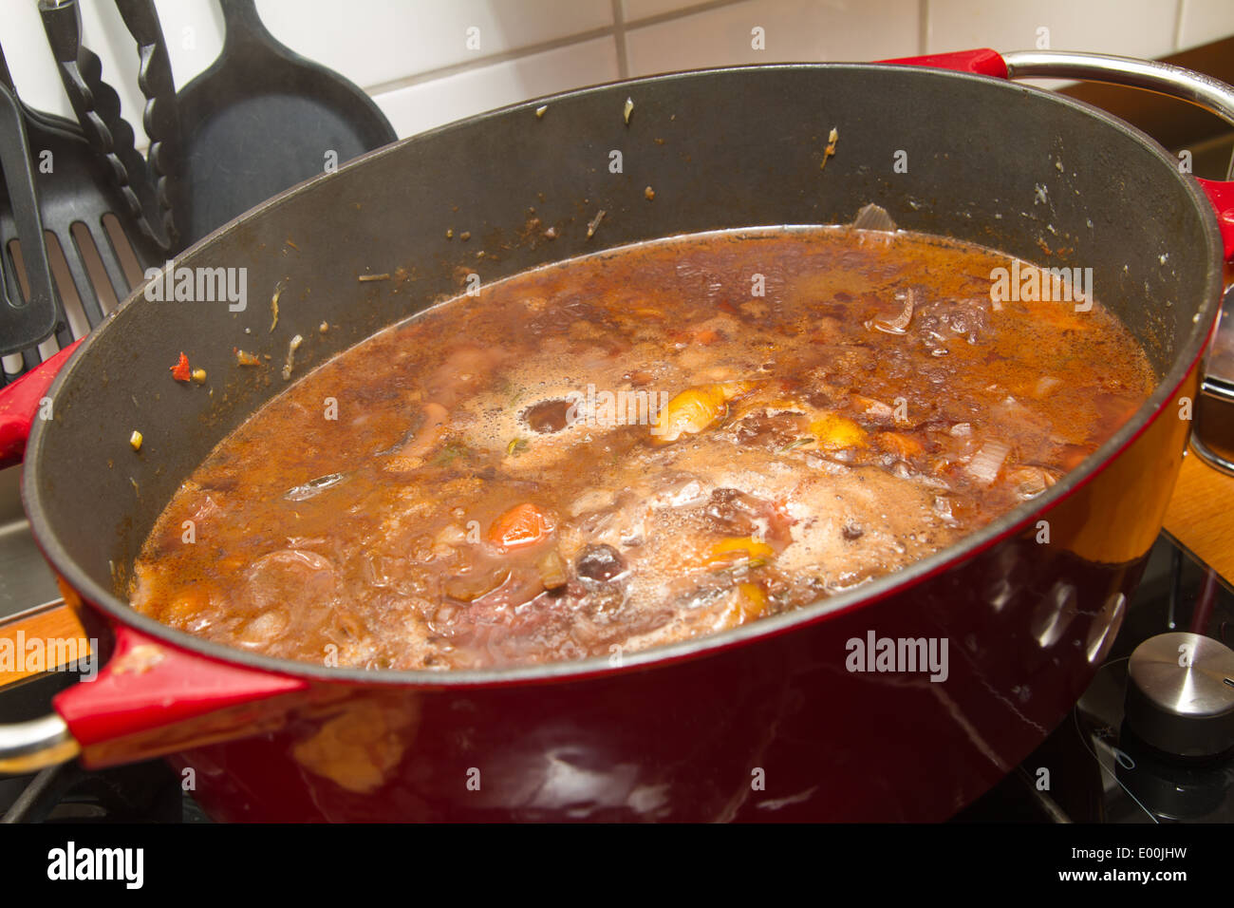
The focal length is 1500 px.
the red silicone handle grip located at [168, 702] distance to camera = 41.7 cm
